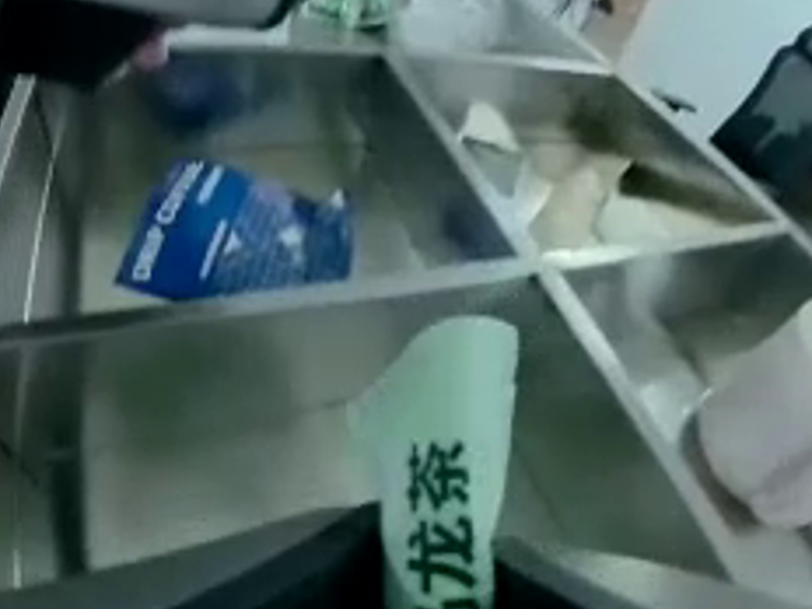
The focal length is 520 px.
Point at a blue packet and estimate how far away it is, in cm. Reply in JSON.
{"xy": [232, 225], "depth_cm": 28.1}
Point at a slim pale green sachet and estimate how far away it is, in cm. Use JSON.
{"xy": [439, 579], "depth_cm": 9.1}
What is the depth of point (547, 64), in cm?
41.4
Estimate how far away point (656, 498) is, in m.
0.17
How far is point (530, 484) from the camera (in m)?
0.23
